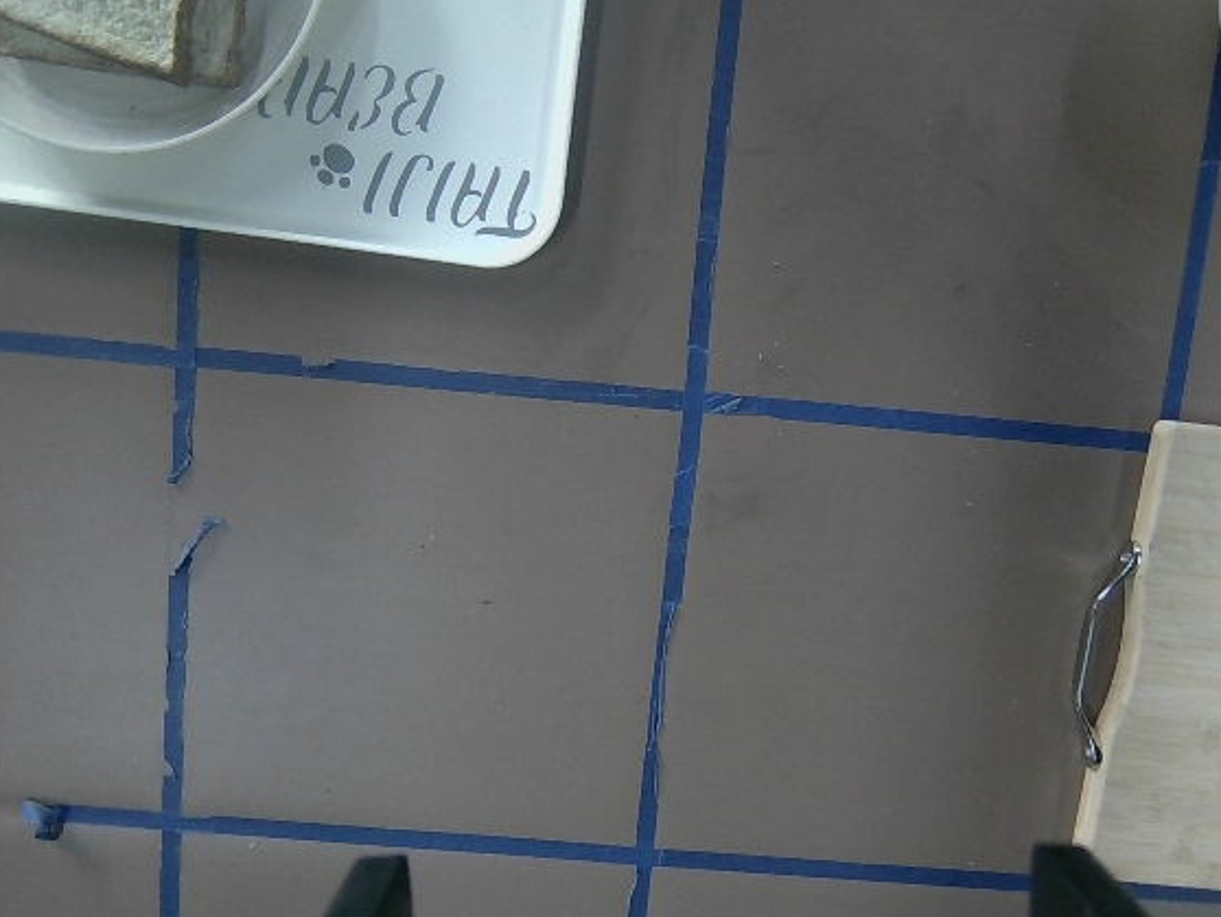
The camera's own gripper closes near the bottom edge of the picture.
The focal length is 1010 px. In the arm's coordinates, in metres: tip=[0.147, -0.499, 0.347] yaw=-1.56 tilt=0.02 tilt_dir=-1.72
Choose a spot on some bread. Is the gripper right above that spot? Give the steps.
Bread: pixel (132, 22)
Spot straight below the gripper: (650, 555)
Error right in the image ~ -0.216 m
Error up in the image ~ 0.240 m
Image right, in the arm's axes = (cos(yaw), sin(yaw)) = (cos(-1.56), sin(-1.56)) = (0.011, -1.000)
Image up, in the arm's axes = (-sin(yaw), cos(yaw)) = (1.000, 0.011)
Move = error right * image right + error up * image up = -0.216 * (0.011, -1.000) + 0.240 * (1.000, 0.011) = (0.238, 0.219) m
Goal = tip + move = (0.147, -0.499) + (0.238, 0.219) = (0.385, -0.280) m
Distance to move = sqrt(0.238**2 + 0.219**2) = 0.323 m
Lined up (within 0.02 m)? 0.323 >= 0.02, so no
